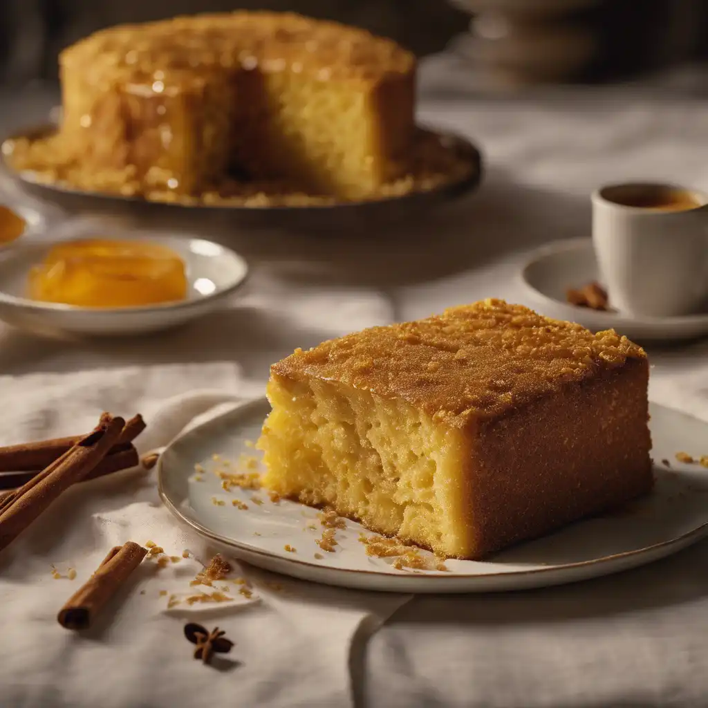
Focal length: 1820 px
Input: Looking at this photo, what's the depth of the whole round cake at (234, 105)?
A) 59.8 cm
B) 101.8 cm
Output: B)
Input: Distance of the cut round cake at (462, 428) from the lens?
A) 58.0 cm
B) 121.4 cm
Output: A)
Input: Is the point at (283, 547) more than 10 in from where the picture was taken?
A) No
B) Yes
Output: B)
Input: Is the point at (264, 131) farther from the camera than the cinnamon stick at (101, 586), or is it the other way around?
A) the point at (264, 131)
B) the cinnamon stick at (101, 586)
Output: A)
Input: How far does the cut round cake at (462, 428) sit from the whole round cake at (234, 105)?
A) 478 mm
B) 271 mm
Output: A)
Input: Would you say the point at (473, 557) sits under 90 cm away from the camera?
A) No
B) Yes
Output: B)
